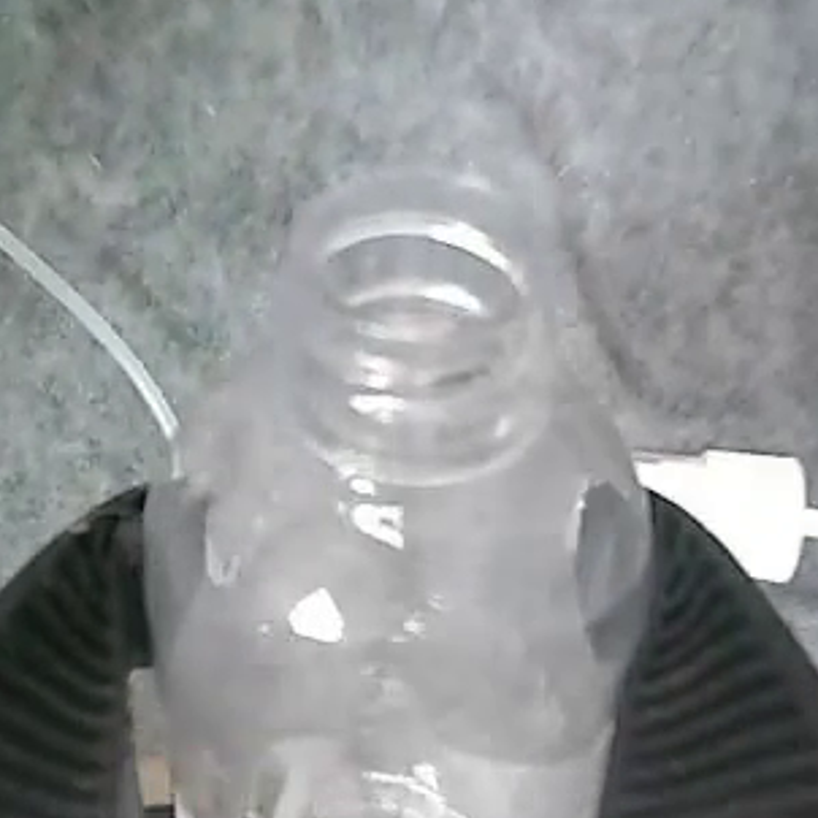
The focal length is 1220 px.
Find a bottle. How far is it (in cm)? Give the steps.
Location: (334, 797)
Edges: (147, 570), (646, 570)
Apparent size = 646 - 147 = 499 px
Actual size ≈ 4.7 cm
Distance from the camera = focal length · actual size / apparent size = 1220 · 4.7 / 499 = 11.5 cm
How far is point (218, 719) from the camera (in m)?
0.112
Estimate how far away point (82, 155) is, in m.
0.220
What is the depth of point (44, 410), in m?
0.235
